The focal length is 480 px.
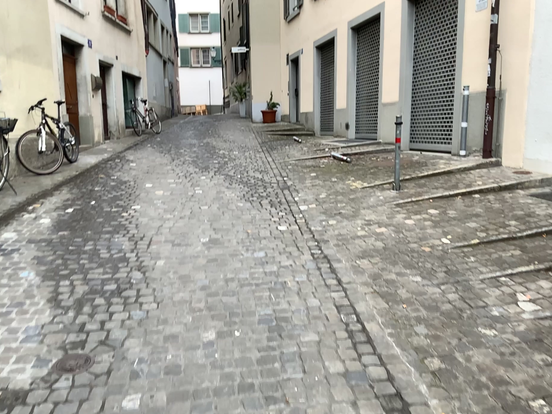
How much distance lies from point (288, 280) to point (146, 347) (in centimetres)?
114

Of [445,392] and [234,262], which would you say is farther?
[234,262]

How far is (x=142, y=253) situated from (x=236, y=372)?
180cm

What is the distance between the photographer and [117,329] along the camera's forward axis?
8.69 ft

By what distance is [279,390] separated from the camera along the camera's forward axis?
2143 mm

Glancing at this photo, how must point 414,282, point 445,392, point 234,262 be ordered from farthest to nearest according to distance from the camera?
point 234,262, point 414,282, point 445,392

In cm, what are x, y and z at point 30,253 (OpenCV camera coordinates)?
(-197, 37, 380)

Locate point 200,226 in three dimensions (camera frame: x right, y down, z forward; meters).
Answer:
(-0.71, 0.18, 4.51)

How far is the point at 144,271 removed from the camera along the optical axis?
135 inches

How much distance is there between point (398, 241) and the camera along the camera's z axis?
4.01m

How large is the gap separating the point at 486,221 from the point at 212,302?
2.82 metres

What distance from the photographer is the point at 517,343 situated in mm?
2520

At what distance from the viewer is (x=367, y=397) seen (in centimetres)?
211

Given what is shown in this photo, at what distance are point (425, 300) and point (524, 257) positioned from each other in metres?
1.18

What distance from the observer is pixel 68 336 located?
2.58m

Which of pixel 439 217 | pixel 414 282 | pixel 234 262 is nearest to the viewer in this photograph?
pixel 414 282

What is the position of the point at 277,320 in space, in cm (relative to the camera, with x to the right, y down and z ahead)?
(1, 65, 275)

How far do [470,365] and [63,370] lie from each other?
1.96m

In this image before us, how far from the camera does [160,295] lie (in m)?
3.05

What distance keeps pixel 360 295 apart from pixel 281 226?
1569 millimetres

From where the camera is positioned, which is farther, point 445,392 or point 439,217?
point 439,217

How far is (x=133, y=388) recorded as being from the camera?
7.08 feet
